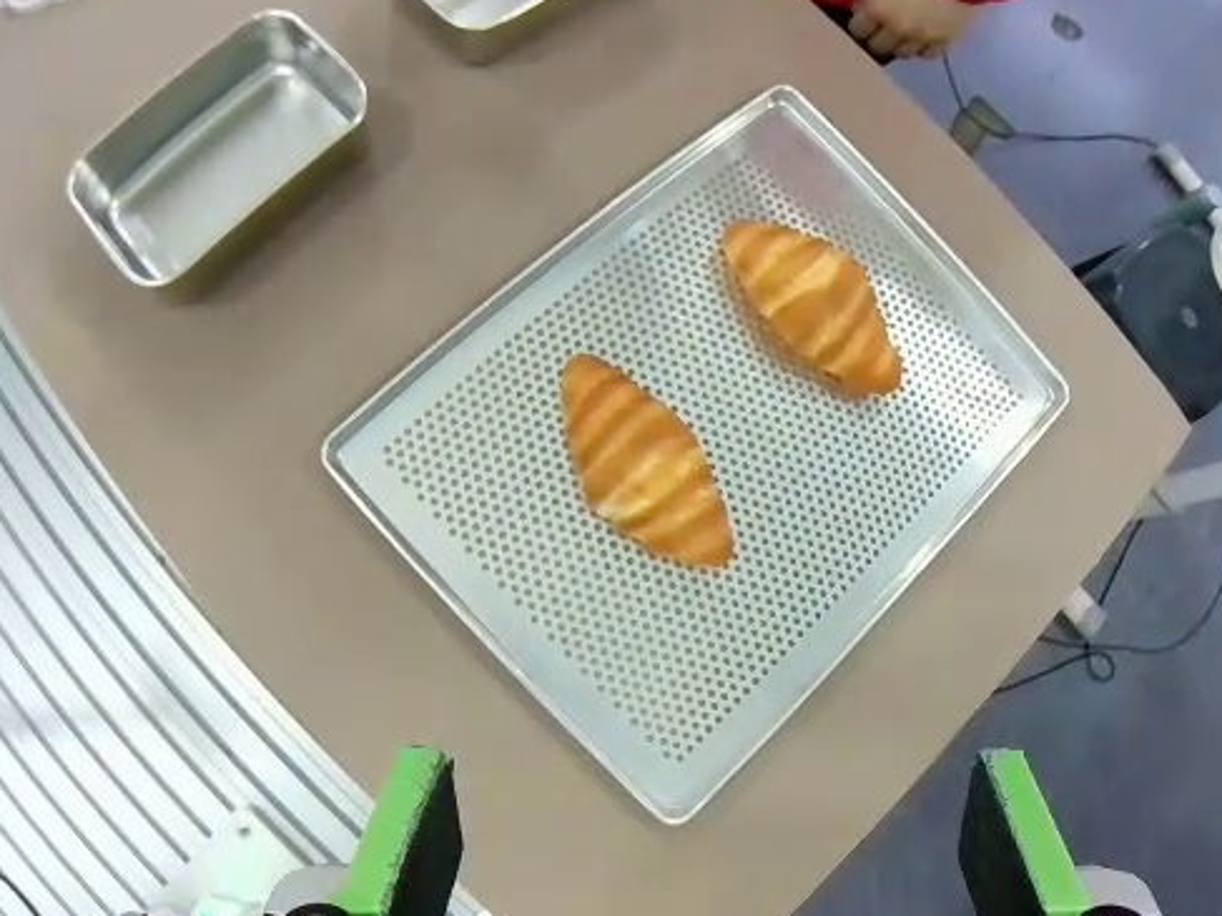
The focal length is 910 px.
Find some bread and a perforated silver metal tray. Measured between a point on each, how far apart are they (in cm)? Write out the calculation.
Bread: at (643, 465), depth ≈ 50.2 cm
Perforated silver metal tray: at (671, 666), depth ≈ 53.5 cm
Offset across the image ≈ 11.8 cm
Depth offset = 53.5 - 50.2 = 3.3 cm
Straight-line distance = sqrt(offset across the image^2 + depth offset^2) = sqrt(11.8^2 + 3.3^2) = 12.3 cm
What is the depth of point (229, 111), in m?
0.515
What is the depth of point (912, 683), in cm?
56.8
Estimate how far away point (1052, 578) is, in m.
0.603
